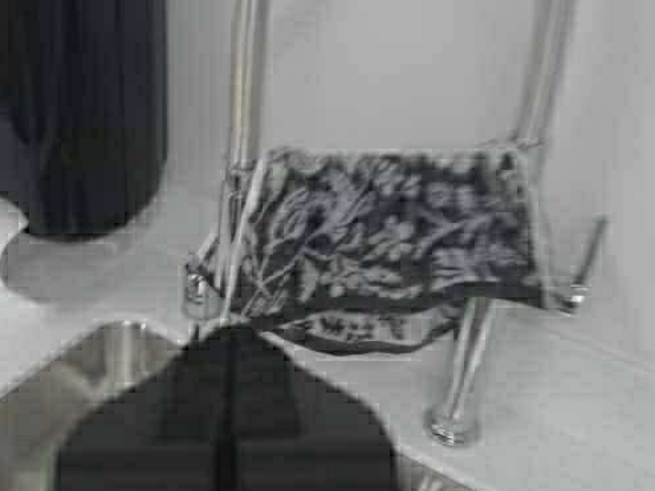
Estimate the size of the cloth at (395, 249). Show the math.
Actual size ≈ 20.9 cm
Edges: (232, 253), (541, 247)
Apparent size = sqrt((541 - 232)^2 + (253 - 247)^2) = 309 px
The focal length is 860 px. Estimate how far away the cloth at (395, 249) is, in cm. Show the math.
Depth = focal length * actual size / apparent size = 860 * 20.9 / 309 = 58.2 cm
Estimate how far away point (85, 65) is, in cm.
69.6
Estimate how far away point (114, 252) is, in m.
0.926
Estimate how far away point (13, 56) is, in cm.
68.2
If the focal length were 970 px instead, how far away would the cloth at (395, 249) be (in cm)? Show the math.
Depth = focal length * actual size / apparent size = 970 * 20.9 / 309 = 65.6 cm
